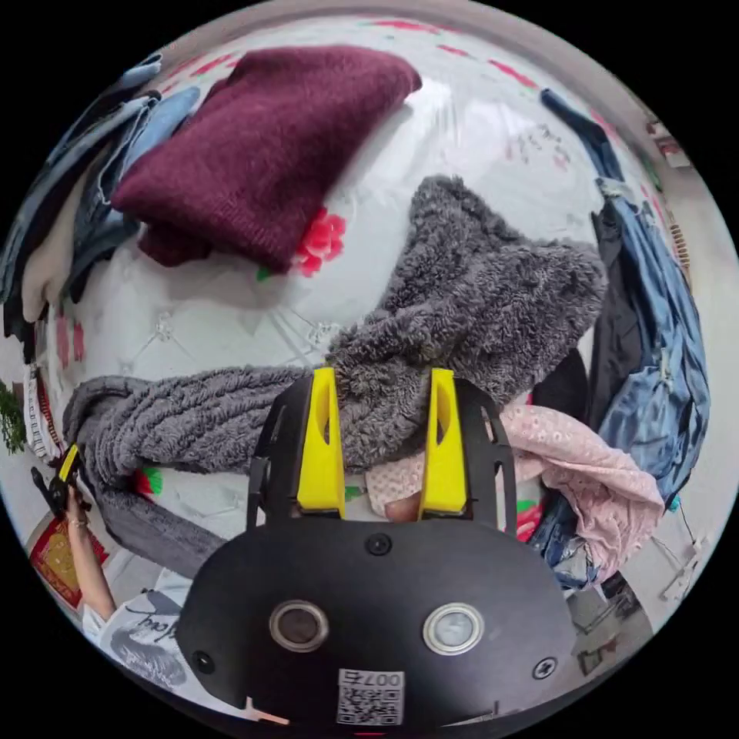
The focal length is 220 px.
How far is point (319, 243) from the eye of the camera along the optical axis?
163 millimetres

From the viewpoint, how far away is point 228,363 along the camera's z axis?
0.579ft

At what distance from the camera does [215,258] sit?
159 millimetres

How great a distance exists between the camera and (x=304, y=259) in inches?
6.51

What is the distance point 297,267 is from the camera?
0.547 ft
